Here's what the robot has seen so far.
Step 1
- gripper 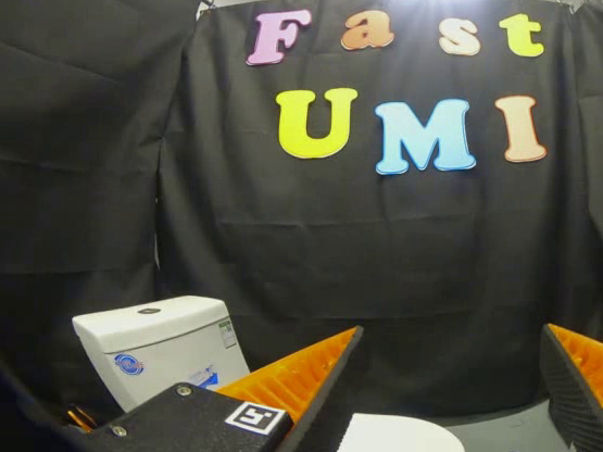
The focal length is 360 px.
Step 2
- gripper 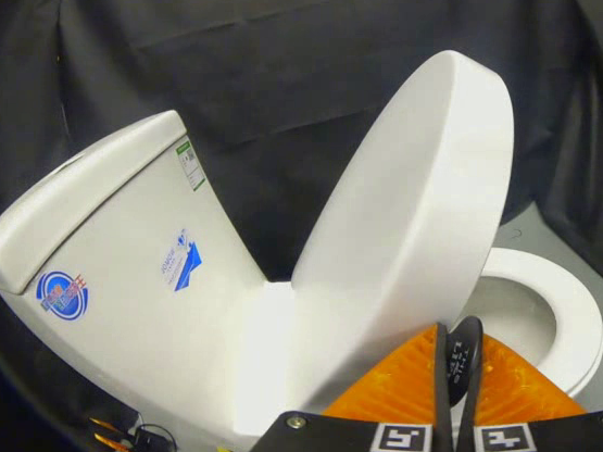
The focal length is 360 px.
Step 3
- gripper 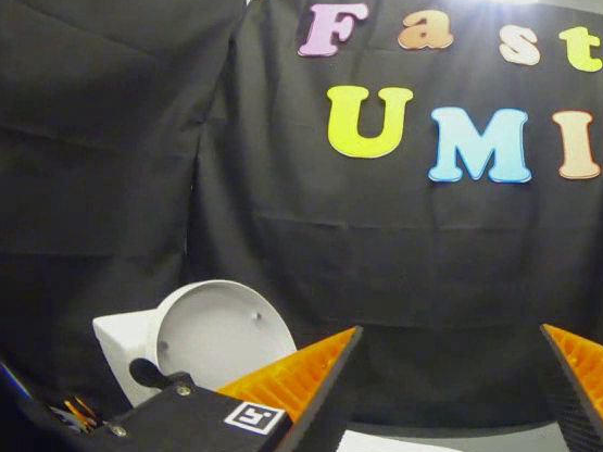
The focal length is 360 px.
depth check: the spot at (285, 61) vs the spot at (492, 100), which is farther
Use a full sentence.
Given the spot at (285, 61) and the spot at (492, 100), the farther one from the lens is the spot at (285, 61).

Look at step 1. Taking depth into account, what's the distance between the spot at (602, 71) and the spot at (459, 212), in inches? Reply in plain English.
Straight-line distance, the spot at (602, 71) to the spot at (459, 212): 34.0 inches.

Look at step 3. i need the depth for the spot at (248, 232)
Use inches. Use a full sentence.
The range from the camera to the spot at (248, 232) is 52.8 inches.

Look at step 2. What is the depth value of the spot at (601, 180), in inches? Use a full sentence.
The spot at (601, 180) is at a depth of 31.6 inches.

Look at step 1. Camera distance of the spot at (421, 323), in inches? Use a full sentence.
In camera coordinates, the spot at (421, 323) has a depth of 44.3 inches.

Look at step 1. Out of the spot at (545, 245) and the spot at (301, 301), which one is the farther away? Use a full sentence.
Given the spot at (545, 245) and the spot at (301, 301), the farther one from the lens is the spot at (301, 301).

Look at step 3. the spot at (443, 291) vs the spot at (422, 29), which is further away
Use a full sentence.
Of the spot at (443, 291) and the spot at (422, 29), the one farther from the camera is the spot at (422, 29).

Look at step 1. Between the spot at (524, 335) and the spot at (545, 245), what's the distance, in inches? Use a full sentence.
The distance from the spot at (524, 335) to the spot at (545, 245) is 14.8 inches.

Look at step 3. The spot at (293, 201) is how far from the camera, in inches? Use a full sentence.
The spot at (293, 201) appears at a camera distance of 51.0 inches.

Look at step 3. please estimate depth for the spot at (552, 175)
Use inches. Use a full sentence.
The spot at (552, 175) appears at a camera distance of 37.9 inches.

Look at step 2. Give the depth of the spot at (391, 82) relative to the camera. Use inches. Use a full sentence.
Relative to the camera, the spot at (391, 82) sits at a depth of 36.3 inches.

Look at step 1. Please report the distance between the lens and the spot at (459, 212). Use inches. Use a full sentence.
The camera sees the spot at (459, 212) at a depth of 43.7 inches.

